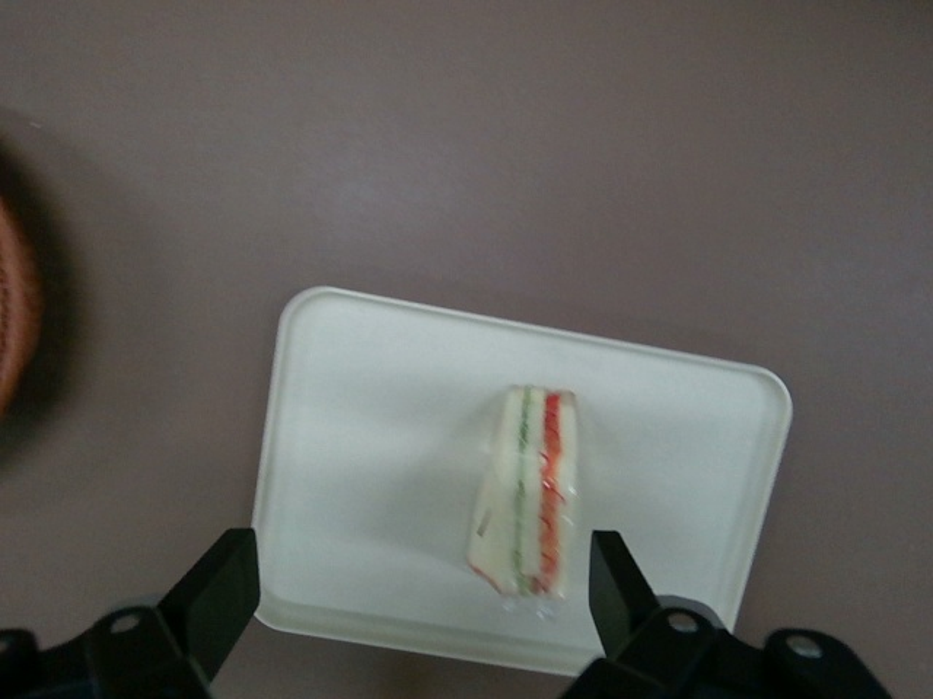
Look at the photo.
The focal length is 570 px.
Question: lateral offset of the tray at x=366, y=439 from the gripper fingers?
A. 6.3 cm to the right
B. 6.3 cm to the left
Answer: B

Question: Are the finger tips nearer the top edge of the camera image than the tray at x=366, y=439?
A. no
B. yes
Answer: A

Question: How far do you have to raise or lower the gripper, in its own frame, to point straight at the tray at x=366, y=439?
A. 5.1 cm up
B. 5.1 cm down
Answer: B

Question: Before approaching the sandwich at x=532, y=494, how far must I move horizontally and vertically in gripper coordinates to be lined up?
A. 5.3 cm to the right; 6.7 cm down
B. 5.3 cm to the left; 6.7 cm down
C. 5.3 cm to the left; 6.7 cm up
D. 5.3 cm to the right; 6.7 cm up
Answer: A

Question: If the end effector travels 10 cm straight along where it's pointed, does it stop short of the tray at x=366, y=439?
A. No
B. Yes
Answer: B

